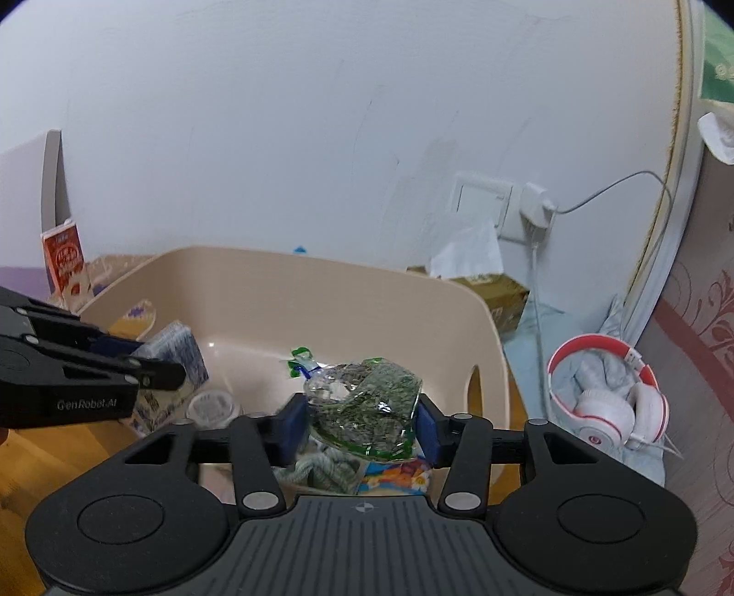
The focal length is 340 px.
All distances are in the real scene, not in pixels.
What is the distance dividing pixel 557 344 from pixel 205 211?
618 millimetres

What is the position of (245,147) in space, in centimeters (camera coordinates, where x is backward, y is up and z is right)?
(-45.5, 26.7, -18.8)

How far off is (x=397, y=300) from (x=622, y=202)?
47.4 centimetres

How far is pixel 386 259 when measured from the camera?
1.792 ft

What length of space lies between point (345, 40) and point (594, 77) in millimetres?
381

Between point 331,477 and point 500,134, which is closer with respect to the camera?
point 331,477

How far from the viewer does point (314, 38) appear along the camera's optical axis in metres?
0.357

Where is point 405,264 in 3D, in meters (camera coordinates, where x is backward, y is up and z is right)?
(-0.547, 0.091, 0.063)

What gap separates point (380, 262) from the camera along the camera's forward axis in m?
0.550

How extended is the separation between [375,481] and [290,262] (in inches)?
7.73

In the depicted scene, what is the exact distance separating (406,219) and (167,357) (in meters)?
0.409

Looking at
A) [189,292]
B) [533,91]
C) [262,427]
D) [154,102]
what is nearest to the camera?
[262,427]

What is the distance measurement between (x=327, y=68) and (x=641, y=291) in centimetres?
66.0

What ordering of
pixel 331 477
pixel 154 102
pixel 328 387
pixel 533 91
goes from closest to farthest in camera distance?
pixel 328 387
pixel 331 477
pixel 533 91
pixel 154 102

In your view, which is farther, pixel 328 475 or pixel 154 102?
pixel 154 102

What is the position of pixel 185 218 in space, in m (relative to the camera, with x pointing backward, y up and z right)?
(-0.525, 0.181, -0.321)

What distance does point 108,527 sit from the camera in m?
0.038

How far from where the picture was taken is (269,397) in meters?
0.310

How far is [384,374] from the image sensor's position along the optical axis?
5.39 inches

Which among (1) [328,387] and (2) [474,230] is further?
(2) [474,230]

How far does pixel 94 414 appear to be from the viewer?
4.17 inches

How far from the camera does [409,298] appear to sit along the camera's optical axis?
291 mm

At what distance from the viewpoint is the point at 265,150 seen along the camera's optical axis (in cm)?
45.7
